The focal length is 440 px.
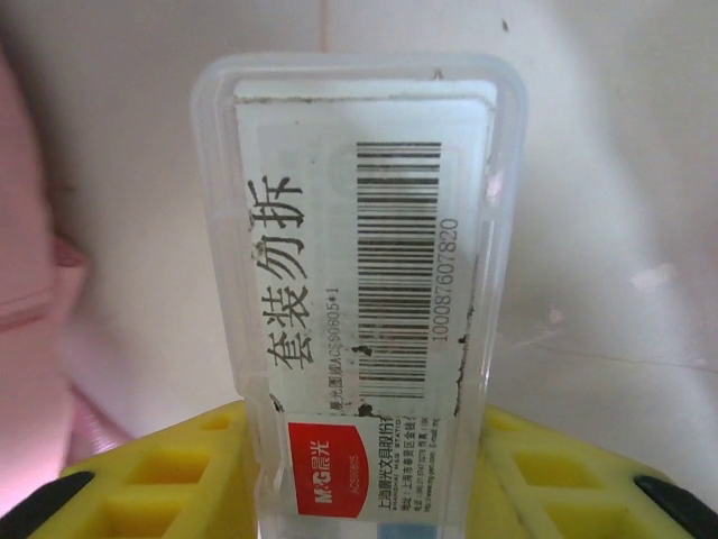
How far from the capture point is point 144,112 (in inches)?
4.84

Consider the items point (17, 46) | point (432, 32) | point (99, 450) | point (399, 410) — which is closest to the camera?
point (399, 410)

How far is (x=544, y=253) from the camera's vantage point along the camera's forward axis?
0.363ft

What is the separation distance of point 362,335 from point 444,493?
36mm

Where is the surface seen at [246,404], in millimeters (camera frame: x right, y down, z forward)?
(-19, 23, 76)

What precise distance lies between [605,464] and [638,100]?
0.077m

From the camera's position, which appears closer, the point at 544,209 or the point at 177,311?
the point at 544,209

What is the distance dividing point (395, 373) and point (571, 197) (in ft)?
0.219

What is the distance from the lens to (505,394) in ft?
0.413

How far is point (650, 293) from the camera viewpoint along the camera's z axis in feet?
0.354

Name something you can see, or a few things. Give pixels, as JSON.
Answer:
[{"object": "clear plastic box", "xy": [359, 281]}]

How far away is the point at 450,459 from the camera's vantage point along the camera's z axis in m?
0.078

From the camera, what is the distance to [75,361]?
16.1cm

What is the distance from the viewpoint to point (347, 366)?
69 millimetres

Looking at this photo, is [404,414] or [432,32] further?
[432,32]

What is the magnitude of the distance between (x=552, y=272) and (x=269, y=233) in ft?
0.262

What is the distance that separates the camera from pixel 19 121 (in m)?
0.117

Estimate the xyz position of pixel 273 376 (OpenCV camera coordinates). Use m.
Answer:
(-0.014, 0.017, 0.072)
